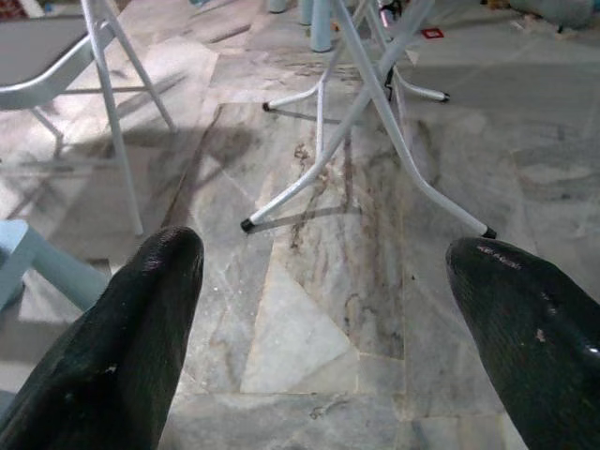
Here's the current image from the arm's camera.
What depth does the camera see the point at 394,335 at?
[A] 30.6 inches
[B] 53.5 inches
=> A
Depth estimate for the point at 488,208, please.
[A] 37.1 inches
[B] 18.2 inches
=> A
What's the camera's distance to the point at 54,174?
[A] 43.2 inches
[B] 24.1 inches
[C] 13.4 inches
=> A
